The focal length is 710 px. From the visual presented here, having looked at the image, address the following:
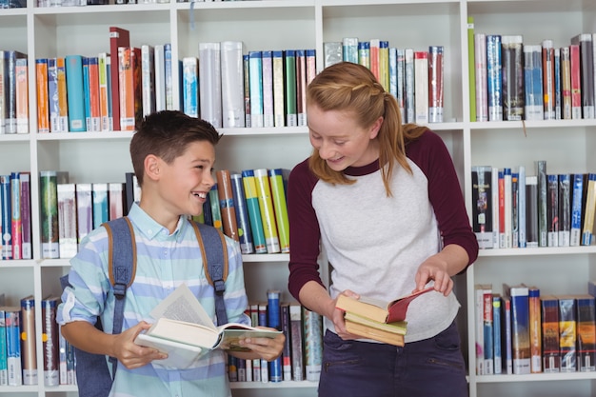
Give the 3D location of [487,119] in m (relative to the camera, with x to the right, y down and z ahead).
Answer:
(0.67, -0.28, 2.50)

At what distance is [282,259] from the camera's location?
248cm

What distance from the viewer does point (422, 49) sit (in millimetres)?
2727

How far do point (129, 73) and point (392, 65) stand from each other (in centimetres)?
92

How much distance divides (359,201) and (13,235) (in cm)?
129

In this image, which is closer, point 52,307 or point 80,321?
point 80,321

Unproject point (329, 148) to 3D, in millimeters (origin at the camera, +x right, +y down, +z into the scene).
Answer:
(83, -132, 1853)

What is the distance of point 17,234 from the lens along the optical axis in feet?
8.22

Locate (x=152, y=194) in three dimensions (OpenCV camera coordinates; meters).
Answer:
(-0.42, -0.01, 2.07)

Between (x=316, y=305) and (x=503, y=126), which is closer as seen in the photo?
(x=316, y=305)

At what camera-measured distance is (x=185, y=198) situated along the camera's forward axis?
2.03 m

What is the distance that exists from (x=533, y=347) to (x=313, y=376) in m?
0.79

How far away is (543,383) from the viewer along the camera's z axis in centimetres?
281

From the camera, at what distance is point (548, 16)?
2740 mm

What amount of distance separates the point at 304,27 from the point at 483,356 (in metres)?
1.40

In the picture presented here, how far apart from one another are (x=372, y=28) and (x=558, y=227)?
3.35 ft

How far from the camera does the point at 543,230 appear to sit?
251 cm

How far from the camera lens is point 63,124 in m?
2.51

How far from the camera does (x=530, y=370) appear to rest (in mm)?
2533

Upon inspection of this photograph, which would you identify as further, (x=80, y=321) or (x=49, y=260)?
(x=49, y=260)

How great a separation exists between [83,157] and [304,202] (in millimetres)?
1120
